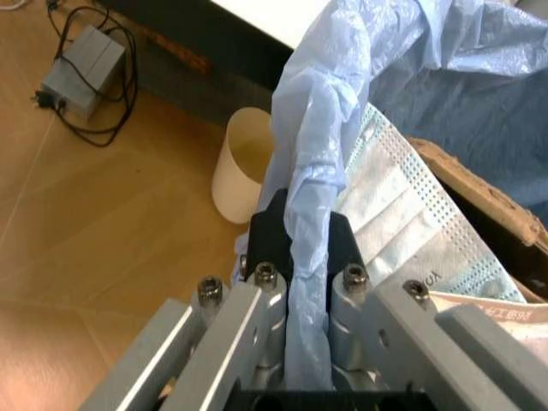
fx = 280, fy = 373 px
Tell me the distance from the camera to the spot at (94, 224). Roughly is fine.
Answer: 771 millimetres
Which is nearer to us in this shot, the spot at (177, 102) or the spot at (144, 212)?
Answer: The spot at (144, 212)
What's the depth of the spot at (32, 166) in this frame? Roughly is fine.
Answer: 750 millimetres
How much distance separates the camera from the spot at (80, 229)? Roughly is fine.
Answer: 752 millimetres
